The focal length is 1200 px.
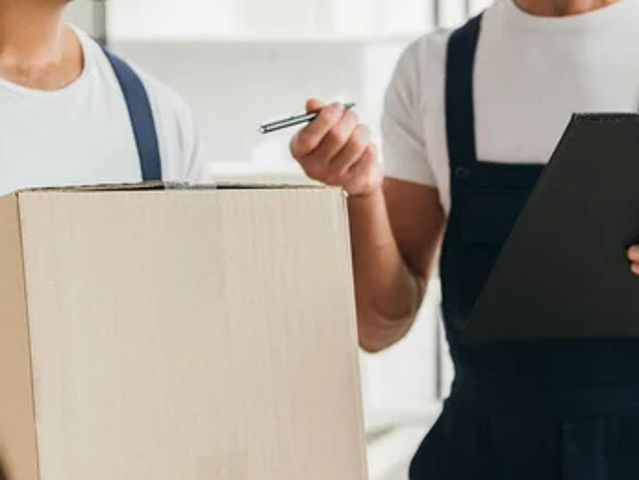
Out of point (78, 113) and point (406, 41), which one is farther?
point (406, 41)

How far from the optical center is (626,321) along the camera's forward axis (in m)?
1.32

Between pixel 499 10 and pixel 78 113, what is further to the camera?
pixel 499 10

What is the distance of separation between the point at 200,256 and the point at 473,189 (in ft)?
2.20

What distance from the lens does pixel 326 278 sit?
0.91 metres

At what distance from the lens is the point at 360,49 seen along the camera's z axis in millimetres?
3445

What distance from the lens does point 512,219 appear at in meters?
1.43

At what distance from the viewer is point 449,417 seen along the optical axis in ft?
4.86

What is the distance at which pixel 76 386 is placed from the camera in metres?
0.82

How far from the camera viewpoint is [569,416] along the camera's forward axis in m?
1.38

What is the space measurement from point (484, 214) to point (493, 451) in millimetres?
282

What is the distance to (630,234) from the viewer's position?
120 cm

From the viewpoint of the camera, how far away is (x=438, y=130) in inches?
60.5

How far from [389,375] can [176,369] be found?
8.54 feet

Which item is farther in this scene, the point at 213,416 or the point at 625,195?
the point at 625,195

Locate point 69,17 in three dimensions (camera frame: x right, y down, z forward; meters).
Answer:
(-0.68, -0.60, 3.26)

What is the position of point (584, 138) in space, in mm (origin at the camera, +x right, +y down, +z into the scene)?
(238, -92, 1089)

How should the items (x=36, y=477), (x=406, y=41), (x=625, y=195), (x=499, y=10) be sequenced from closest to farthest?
(x=36, y=477), (x=625, y=195), (x=499, y=10), (x=406, y=41)

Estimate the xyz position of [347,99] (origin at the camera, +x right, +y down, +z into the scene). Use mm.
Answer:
(80, -407, 3486)

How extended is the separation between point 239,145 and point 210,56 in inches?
10.5

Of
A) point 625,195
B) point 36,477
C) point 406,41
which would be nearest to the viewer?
point 36,477

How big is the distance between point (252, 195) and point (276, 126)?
30 centimetres

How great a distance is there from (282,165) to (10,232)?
2446 millimetres
